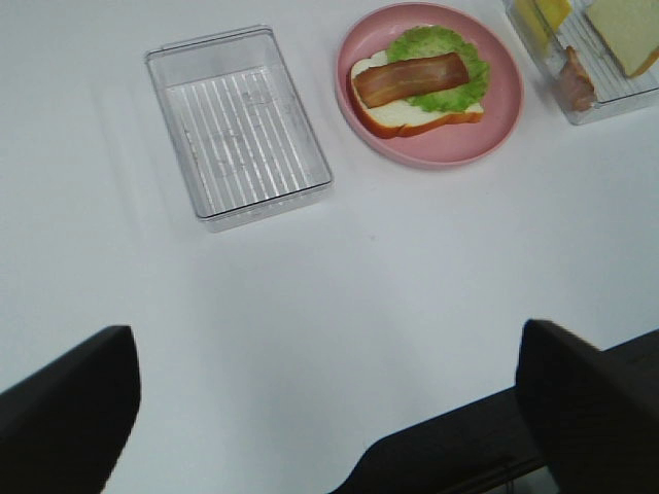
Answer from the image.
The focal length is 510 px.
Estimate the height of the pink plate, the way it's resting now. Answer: Its top is 3.0 centimetres up.
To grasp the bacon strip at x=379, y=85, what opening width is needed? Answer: Roughly 4.0 centimetres.
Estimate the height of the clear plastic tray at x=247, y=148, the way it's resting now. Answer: Its top is 4.9 centimetres up.
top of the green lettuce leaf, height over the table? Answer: Its top is 3.1 centimetres up.
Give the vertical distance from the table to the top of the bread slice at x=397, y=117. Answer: Its top is 2.5 centimetres up.
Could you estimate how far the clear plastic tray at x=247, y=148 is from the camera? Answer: Depth: 53.1 centimetres.
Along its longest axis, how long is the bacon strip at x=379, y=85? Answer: About 12.4 centimetres, I think.
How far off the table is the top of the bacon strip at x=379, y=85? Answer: It reaches 3.8 centimetres.
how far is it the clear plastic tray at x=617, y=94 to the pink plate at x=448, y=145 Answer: About 23.2 centimetres, straight-line.
